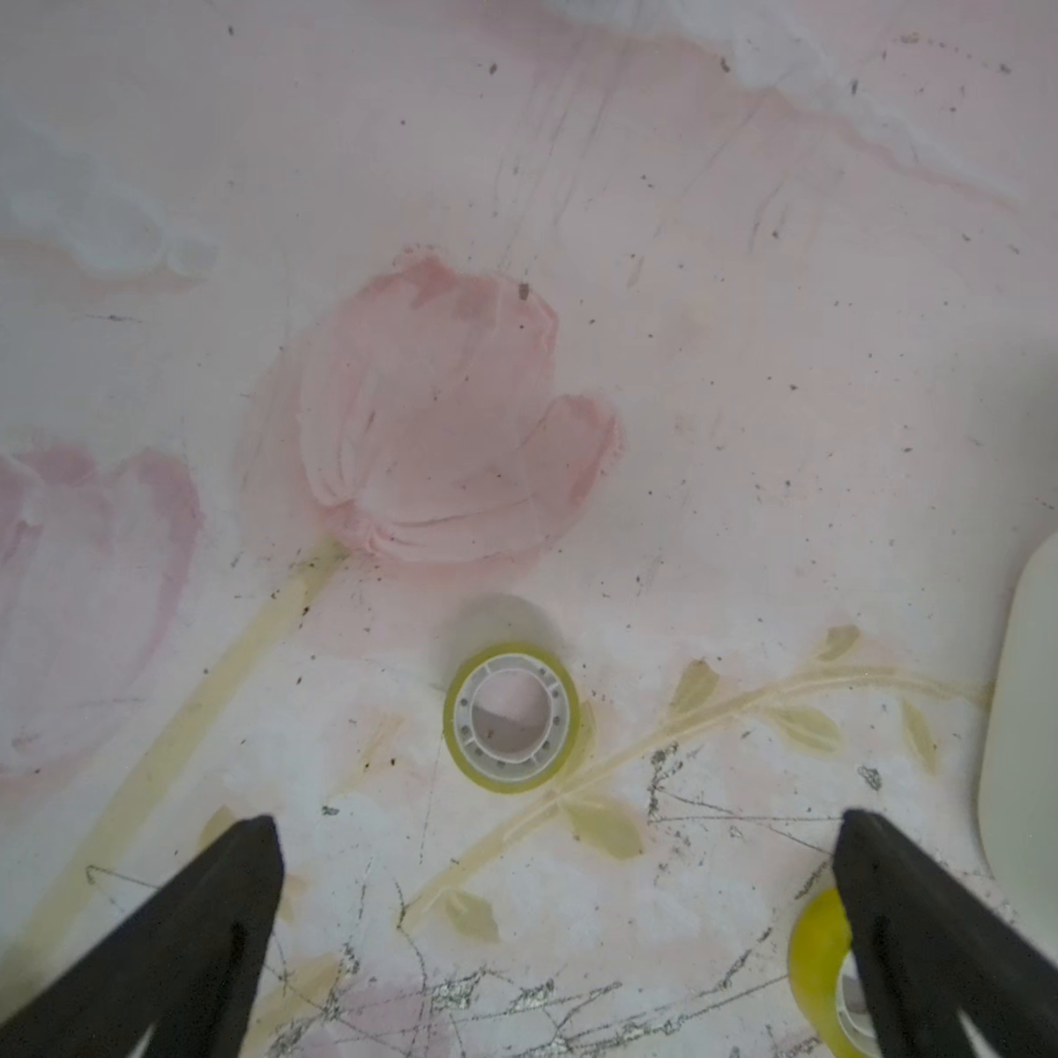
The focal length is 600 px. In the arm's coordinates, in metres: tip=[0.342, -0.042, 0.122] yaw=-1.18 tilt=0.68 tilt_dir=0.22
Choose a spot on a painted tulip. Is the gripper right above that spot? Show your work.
Painted tulip: pixel (36, 585)
Going straight down, the gripper lands at: (518, 745)
Offset right in the picture ≈ -0.152 m
Offset up in the picture ≈ 0.048 m
Picture right, in the arm's axes = (cos(yaw), sin(yaw)) = (cos(-1.18), sin(-1.18)) = (0.381, -0.925)
Picture up, in the arm's axes = (-sin(yaw), cos(yaw)) = (0.925, 0.381)
Move = offset right × picture right + offset up × picture up = -0.152 × (0.381, -0.925) + 0.048 × (0.925, 0.381) = (-0.014, 0.159) m
Target = tip + move = (0.342, -0.042) + (-0.014, 0.159) = (0.328, 0.117) m
Distance to move = √((-0.014)² + 0.159²) = 0.160 m
Lined up (within 0.02 m)? 0.160 ≥ 0.02, so no
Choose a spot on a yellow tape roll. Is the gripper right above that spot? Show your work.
Yellow tape roll: pixel (501, 765)
Going straight down, the gripper lands at: (518, 745)
Offset right in the picture ≈ -0.005 m
Offset up in the picture ≈ -0.005 m
Picture right, in the arm's axes = (cos(yaw), sin(yaw)) = (cos(-1.18), sin(-1.18)) = (0.381, -0.925)
Picture up, in the arm's axes = (-sin(yaw), cos(yaw)) = (0.925, 0.381)
Move = offset right × picture right + offset up × picture up = -0.005 × (0.381, -0.925) + (-0.005) × (0.925, 0.381) = (-0.007, 0.003) m
Target = tip + move = (0.342, -0.042) + (-0.007, 0.003) = (0.335, -0.039) m
Distance to move = √((-0.007)² + 0.003²) = 0.008 m
Lined up (within 0.02 m)? 0.008 < 0.02, so yes
